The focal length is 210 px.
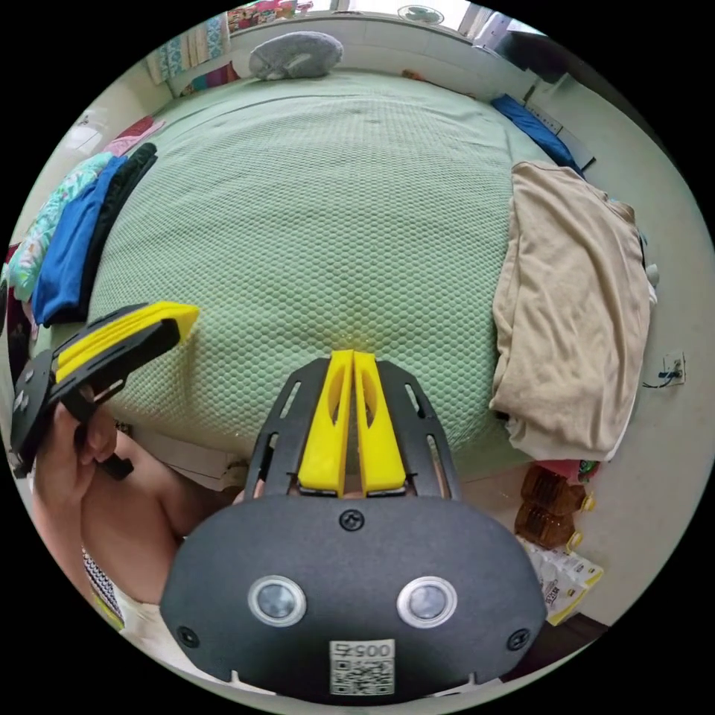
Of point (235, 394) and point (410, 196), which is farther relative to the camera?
point (410, 196)

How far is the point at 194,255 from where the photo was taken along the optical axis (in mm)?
139

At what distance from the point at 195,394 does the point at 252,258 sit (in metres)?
0.116

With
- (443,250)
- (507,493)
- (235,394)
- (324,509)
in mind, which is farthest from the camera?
(507,493)

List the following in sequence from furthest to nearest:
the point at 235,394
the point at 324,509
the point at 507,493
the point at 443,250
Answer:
the point at 507,493, the point at 443,250, the point at 235,394, the point at 324,509

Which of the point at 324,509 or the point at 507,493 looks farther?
the point at 507,493

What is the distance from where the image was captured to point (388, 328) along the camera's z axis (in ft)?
0.456

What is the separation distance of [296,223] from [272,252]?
3.4 centimetres

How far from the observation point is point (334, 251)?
0.145m

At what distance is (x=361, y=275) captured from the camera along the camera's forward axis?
0.474 ft

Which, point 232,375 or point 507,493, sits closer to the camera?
point 232,375

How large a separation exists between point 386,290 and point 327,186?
4.89 inches

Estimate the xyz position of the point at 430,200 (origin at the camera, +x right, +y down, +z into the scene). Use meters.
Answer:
(0.071, -0.155, 0.159)

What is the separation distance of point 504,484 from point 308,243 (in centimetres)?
91.6

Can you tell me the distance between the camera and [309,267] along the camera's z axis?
0.144 metres

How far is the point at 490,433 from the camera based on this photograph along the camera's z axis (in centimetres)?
13.8

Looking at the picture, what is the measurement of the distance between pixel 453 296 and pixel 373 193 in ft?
0.396

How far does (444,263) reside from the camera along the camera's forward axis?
5.95 inches

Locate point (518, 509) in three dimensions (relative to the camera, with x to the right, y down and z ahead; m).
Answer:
(0.659, 0.614, 0.563)

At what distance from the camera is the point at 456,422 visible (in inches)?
5.34

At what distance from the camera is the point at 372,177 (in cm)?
16.0

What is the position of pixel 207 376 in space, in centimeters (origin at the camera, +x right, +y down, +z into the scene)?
(-11.2, 1.2, 13.0)

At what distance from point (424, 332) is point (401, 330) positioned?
17mm
